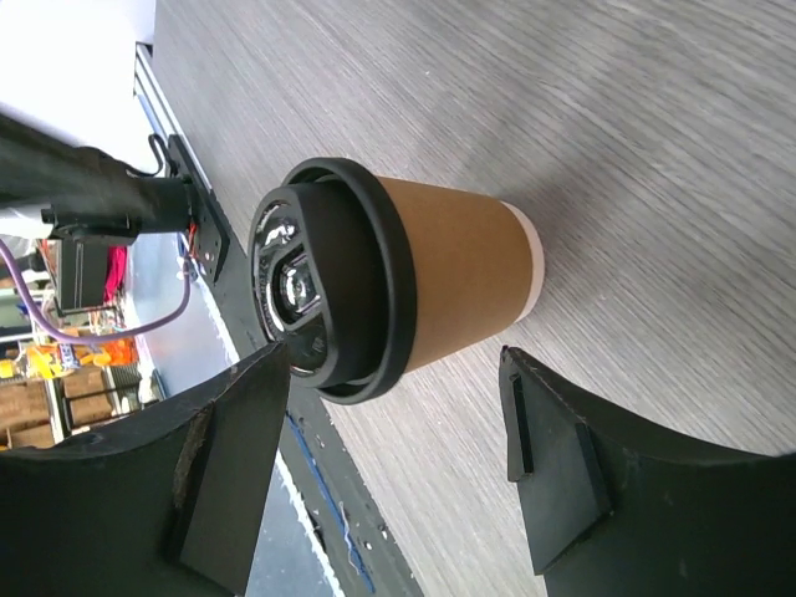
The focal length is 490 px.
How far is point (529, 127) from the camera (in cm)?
20.9
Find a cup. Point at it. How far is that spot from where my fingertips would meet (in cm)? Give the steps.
Where the fingertips would meet: pixel (390, 356), depth ≈ 14.9 cm
Cup: pixel (382, 274), depth ≈ 15.0 cm
Forward = object depth - fingertip depth = 15.0 - 14.9 = 0.1 cm
Right of the fingertips ≈ -0.3 cm
Down from the fingertips ≈ -2.5 cm
Total distance = sqrt(forward^2 + right^2 + down^2) = sqrt(0.1^2 + (-0.3)^2 + (-2.5)^2) = 2.5 cm
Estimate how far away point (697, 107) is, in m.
0.159
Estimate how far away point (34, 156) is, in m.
0.120
